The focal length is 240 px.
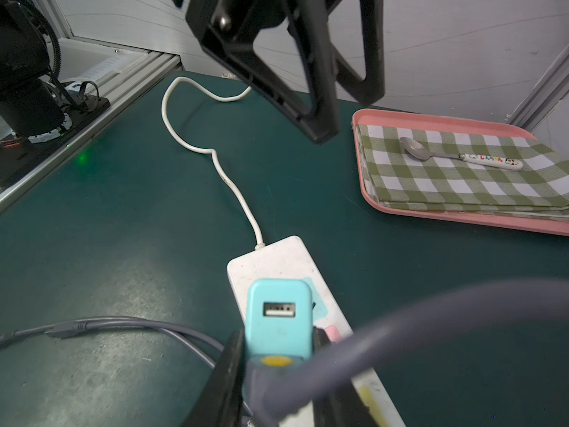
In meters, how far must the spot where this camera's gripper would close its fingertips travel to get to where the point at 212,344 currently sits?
0.144

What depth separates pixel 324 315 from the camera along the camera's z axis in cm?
21.0

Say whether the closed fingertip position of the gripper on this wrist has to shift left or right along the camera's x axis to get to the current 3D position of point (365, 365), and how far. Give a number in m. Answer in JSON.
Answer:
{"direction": "right", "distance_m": 0.022}

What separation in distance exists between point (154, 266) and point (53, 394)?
112 millimetres

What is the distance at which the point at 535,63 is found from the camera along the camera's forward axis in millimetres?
438

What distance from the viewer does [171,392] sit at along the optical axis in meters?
0.190

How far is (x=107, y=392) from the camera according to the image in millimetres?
185

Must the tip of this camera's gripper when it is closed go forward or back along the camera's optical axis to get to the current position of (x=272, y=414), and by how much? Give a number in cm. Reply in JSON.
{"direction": "back", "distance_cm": 3.5}

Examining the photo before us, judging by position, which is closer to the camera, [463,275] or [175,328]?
[175,328]

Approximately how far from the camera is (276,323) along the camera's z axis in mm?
82

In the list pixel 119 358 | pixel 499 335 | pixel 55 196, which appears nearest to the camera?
pixel 119 358

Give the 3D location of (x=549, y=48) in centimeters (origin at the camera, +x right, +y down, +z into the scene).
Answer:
(45.2, -26.3, 42.2)

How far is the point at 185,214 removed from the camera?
0.958 feet

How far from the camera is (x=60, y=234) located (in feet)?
0.847

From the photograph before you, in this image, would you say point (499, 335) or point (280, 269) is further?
point (499, 335)

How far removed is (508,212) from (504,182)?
0.206 feet

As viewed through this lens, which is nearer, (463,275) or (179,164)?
(463,275)

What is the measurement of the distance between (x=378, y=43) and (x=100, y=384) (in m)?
0.289

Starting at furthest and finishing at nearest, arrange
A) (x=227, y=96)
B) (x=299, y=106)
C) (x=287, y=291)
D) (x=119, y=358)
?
(x=227, y=96) → (x=119, y=358) → (x=299, y=106) → (x=287, y=291)

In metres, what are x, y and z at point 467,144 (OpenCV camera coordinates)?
(0.310, -0.110, 0.421)

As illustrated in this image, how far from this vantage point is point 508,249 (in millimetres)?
317

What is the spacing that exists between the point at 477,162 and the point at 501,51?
0.678 feet

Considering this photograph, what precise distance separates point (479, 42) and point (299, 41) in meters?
0.516

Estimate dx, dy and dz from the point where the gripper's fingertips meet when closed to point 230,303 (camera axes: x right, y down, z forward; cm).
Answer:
(-4.9, 3.4, 14.0)

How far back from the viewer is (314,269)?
9.13 inches

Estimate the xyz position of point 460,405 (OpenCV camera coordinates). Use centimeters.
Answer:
(14.7, 15.1, 21.1)

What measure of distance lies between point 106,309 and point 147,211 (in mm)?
111
